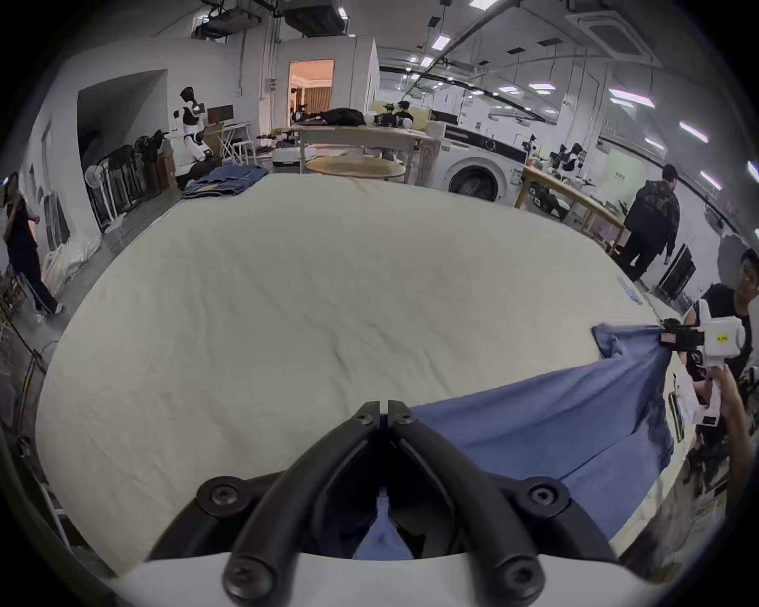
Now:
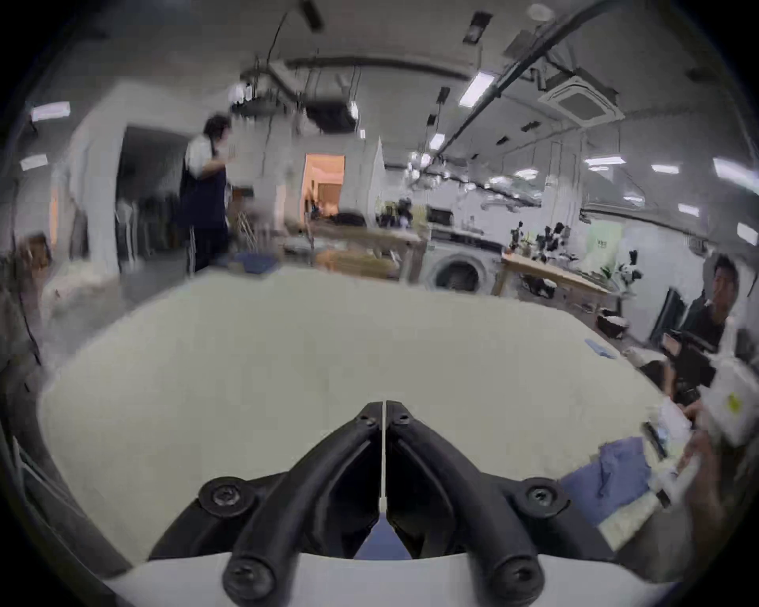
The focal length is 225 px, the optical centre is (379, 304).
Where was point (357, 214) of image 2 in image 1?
[353, 110]
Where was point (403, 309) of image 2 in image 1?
[422, 217]
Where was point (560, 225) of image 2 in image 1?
[578, 147]
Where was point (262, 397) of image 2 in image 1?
[238, 380]
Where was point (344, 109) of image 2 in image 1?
[330, 11]
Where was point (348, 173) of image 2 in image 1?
[339, 75]
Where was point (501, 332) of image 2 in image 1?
[537, 254]
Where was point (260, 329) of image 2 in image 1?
[232, 264]
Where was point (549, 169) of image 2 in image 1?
[568, 88]
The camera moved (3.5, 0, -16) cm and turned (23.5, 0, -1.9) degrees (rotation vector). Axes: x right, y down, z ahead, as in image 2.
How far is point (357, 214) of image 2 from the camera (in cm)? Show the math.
In image 1: (353, 110)
Lens distortion: too large to triangulate
Depth ≈ 161.0 cm
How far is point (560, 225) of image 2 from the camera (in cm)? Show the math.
In image 1: (578, 147)
Lens distortion: too large to triangulate
Depth ≈ 332.0 cm
